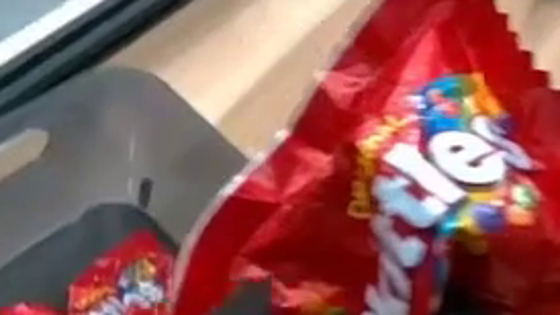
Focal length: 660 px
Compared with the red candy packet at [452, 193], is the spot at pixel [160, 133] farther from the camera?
Yep.
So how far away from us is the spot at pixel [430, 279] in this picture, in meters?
0.087
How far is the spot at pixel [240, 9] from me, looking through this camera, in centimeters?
40.8
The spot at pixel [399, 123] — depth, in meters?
0.097
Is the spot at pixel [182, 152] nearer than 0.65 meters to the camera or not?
Yep.
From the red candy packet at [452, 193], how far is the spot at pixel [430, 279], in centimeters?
1.2
